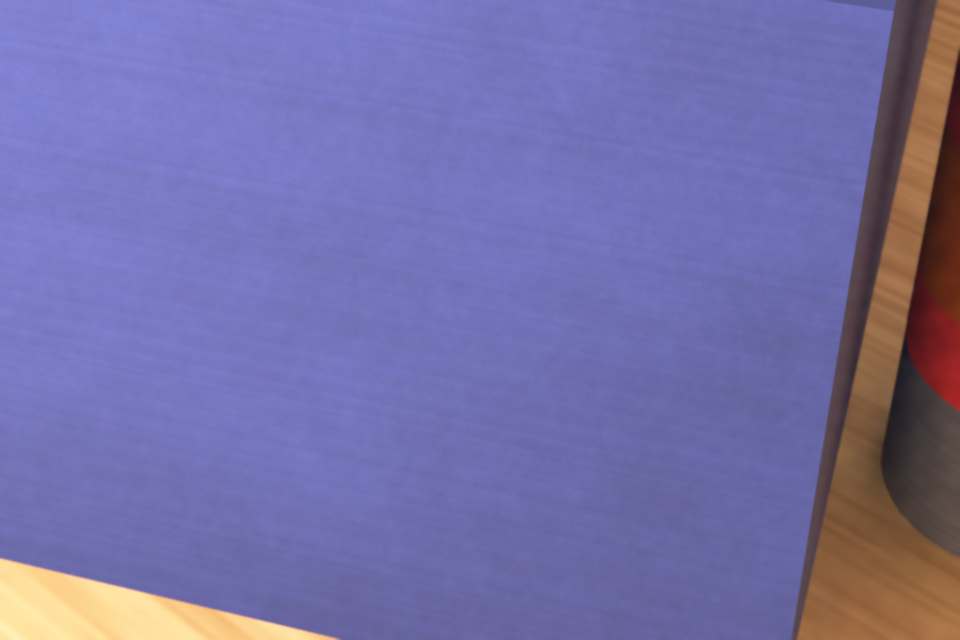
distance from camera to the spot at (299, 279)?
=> 326mm
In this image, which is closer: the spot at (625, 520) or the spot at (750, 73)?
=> The spot at (750, 73)
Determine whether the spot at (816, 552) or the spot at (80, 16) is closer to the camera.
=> The spot at (80, 16)
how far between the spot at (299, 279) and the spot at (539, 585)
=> 81mm
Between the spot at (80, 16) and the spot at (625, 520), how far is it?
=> 132mm
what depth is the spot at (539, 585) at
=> 361mm
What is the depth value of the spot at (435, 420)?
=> 339mm
